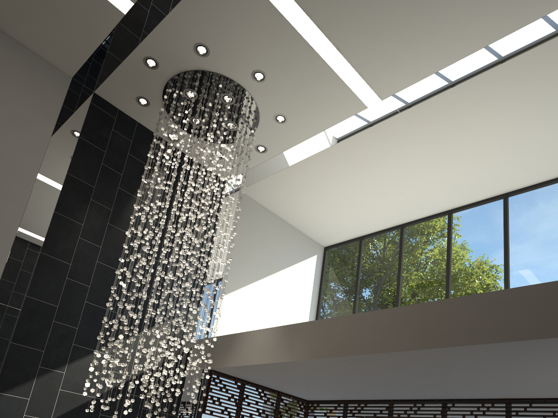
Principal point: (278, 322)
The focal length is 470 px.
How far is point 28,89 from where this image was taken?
568cm

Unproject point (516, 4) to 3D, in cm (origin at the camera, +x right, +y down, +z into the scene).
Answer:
(224, -299, 443)

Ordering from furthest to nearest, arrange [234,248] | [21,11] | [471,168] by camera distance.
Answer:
[234,248]
[471,168]
[21,11]

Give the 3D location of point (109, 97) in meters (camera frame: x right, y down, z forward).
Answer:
(-2.28, -3.03, 6.34)

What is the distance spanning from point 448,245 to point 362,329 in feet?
10.4

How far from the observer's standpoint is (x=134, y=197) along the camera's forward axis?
6.54 metres

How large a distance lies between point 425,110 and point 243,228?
11.1 ft

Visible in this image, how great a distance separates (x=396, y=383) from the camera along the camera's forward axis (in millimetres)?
6166

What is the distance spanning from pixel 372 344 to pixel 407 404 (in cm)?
245

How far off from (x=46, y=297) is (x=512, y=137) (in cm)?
611

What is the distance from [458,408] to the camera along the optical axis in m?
6.54

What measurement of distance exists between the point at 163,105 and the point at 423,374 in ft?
16.0

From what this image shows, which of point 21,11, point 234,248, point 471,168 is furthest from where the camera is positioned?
point 234,248

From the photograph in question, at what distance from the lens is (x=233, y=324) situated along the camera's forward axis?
24.7 ft

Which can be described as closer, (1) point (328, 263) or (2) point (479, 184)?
(2) point (479, 184)

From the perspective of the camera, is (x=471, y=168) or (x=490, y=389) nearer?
(x=490, y=389)

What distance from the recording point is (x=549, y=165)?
640 cm

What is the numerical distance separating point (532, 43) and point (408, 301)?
3871 millimetres

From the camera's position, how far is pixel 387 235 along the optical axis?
8466 millimetres

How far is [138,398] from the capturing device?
20.4 feet

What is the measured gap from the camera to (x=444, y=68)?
5195 millimetres

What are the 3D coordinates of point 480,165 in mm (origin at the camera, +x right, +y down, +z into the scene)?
(2824, -2191, 6589)
